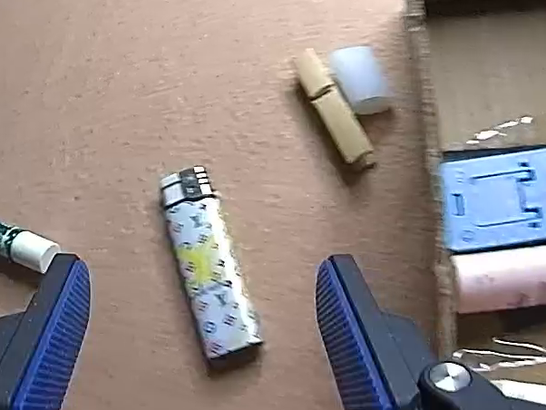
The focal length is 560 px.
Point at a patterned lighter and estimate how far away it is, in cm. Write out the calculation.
Pixel: (212, 270)
Opposite edges: (179, 277), (236, 259)
Size in pixels = √((236 − 179)² + (277 − 259)²) = 60 px
Actual size ≈ 2.3 cm
Distance = focal length × actual size ÷ size in pixels = 560 × 2.3 ÷ 60 = 21.5 cm
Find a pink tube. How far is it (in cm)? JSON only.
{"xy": [533, 276], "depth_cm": 16.1}
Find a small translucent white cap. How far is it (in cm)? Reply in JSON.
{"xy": [358, 80], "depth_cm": 22.9}
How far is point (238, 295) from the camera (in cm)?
20.5
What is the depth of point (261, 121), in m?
0.25
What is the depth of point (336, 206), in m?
0.22
